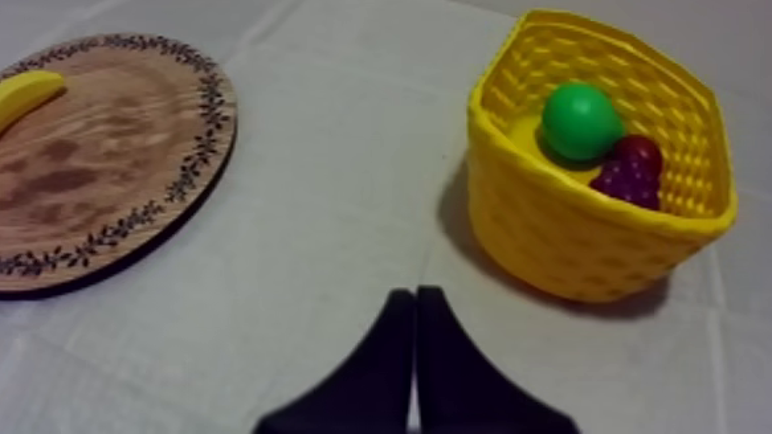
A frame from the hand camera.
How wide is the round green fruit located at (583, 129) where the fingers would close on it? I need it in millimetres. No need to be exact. 67 mm.
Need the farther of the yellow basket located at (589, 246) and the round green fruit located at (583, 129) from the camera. The round green fruit.
